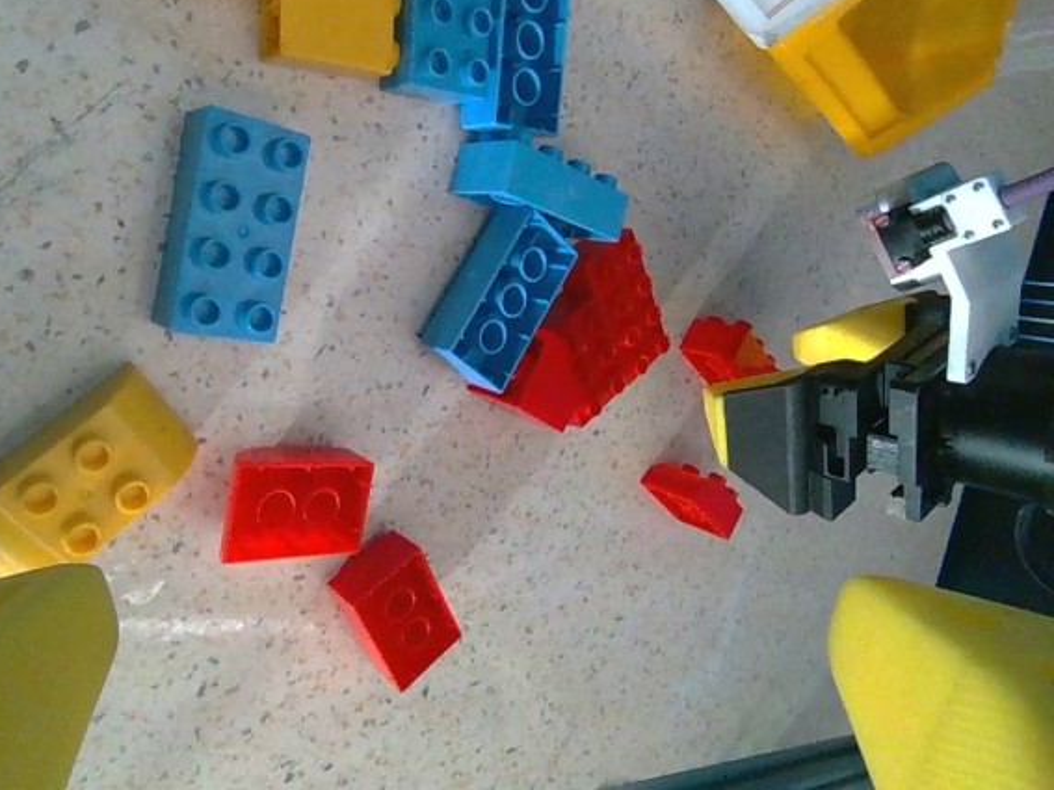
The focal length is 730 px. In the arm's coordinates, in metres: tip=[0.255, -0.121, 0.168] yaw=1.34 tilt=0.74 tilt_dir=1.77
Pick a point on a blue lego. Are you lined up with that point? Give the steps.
Blue lego: pixel (233, 222)
Spot straight below the gripper: (143, 390)
Gap right in the picture: about 0.026 m
Gap up in the picture: about 0.046 m
Picture right, in the arm's axes = (cos(yaw), sin(yaw)) = (cos(1.34), sin(1.34)) = (0.229, 0.973)
Picture up, in the arm's axes = (-sin(yaw), cos(yaw)) = (-0.973, 0.229)
Move = gap right * picture right + gap up * picture up = 0.026 * (0.229, 0.973) + 0.046 * (-0.973, 0.229) = (-0.039, 0.036) m
New position = tip + move = (0.255, -0.121) + (-0.039, 0.036) = (0.216, -0.085) m
Distance to move = sqrt((-0.039)^2 + 0.036^2) = 0.053 m
Lined up (within 0.02 m)? 0.053 >= 0.02, so no
